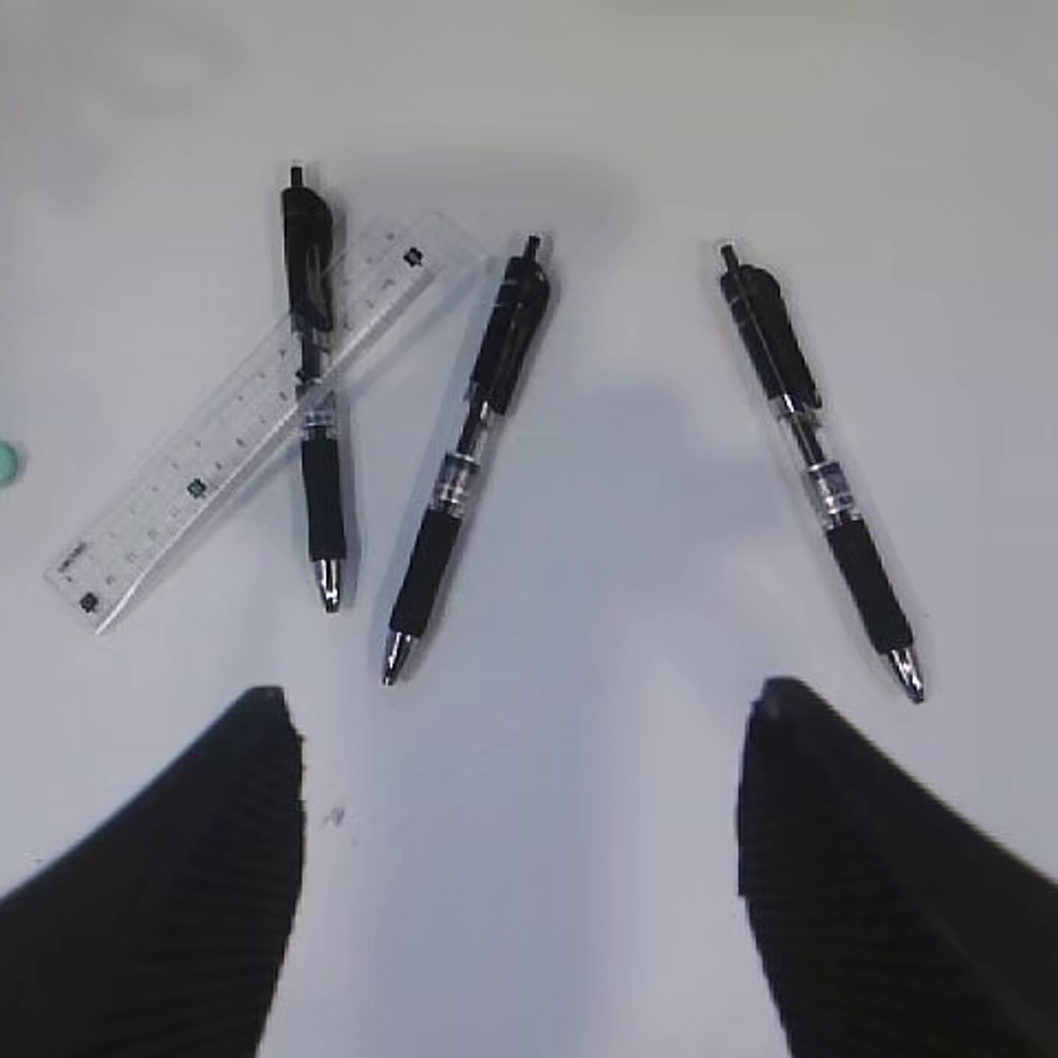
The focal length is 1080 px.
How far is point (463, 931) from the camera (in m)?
0.317
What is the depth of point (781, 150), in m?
0.347
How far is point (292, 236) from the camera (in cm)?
35.2
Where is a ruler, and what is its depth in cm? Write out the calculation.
Pixel: (241, 428)
Endpoints: (66, 598), (448, 222)
Size in pixels = √((448 − 66)² + (598 − 222)²) = 536 px
True size ≈ 17.2 cm
Distance = focal length × true size ÷ size in pixels = 1080 × 17.2 ÷ 536 = 34.7 cm
